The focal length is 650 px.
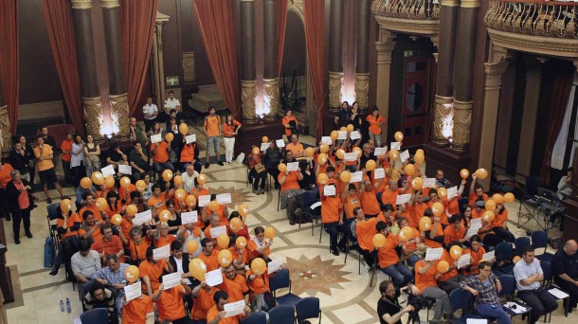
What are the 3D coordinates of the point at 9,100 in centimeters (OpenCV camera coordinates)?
(-642, -141, 1501)

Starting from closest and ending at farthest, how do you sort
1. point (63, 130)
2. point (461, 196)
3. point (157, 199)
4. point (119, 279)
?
1. point (119, 279)
2. point (157, 199)
3. point (461, 196)
4. point (63, 130)

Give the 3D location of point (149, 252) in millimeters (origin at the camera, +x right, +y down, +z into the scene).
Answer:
(-2044, 1323, 9539)

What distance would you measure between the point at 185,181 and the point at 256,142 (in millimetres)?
5050

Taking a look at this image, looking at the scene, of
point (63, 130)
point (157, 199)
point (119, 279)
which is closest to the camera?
point (119, 279)

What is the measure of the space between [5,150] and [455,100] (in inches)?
410

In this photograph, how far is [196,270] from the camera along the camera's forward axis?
8.91 m

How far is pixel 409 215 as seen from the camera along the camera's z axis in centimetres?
1220

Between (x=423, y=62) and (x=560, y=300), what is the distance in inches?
381

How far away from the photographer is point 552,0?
487 inches

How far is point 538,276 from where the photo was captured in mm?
9867

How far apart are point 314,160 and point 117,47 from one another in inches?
221

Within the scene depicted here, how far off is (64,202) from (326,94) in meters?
9.79

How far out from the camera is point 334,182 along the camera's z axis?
12766 mm

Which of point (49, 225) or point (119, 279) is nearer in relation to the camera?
point (119, 279)

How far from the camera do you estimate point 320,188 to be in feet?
41.4

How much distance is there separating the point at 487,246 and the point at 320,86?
28.8 ft

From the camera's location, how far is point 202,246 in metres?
10.3

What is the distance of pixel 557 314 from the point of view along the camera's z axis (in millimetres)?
10406

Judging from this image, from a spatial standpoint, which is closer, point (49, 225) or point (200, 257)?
point (200, 257)

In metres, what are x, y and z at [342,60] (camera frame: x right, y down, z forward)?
(1.55, -2.95, 18.91)

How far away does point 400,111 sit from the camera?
62.5 feet

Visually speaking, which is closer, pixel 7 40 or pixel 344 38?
pixel 7 40
